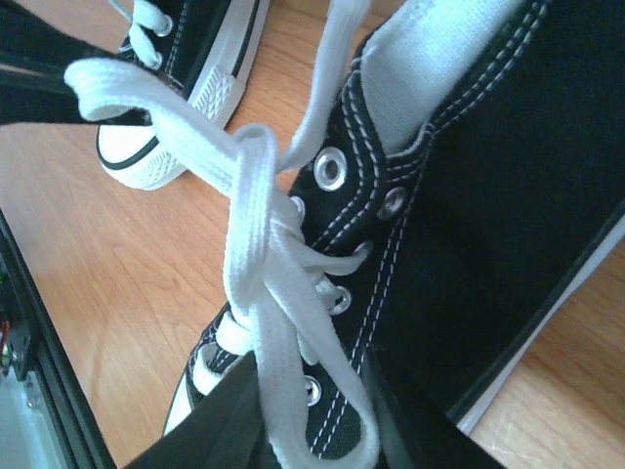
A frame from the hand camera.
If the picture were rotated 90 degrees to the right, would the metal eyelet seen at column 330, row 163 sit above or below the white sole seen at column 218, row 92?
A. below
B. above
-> A.
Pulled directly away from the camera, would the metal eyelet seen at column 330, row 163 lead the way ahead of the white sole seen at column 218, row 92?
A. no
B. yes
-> A.
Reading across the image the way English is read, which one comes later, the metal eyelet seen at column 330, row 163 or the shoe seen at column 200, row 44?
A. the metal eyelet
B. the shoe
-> A.
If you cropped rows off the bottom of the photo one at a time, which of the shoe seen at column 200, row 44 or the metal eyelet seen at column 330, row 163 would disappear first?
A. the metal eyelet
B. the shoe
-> A.
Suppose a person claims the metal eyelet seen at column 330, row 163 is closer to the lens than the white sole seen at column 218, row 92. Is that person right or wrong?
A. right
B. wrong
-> A.
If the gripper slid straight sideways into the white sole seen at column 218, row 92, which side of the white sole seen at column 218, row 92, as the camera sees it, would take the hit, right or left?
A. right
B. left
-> A.
